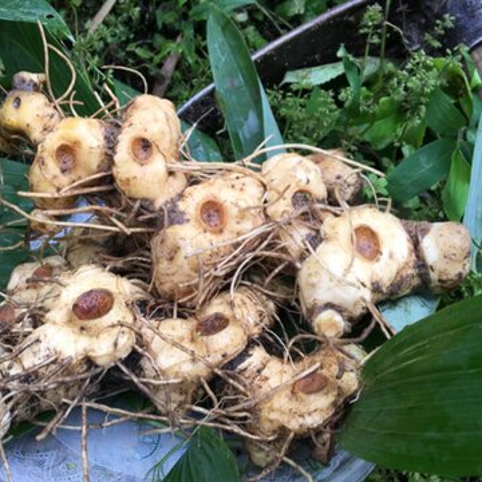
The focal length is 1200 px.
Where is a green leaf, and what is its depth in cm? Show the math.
Location: (238, 89)
Endpoints: (213, 7), (261, 159)
Size in pixels = sqrt((261 - 213)^2 + (159 - 7)^2) = 159 px
True size ≈ 11.5 cm
Distance from the camera = focal length * true size / size in pixels = 1200 * 11.5 / 159 = 86.8 cm
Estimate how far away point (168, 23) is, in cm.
108.2
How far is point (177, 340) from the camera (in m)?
0.72
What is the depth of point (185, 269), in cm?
73.3
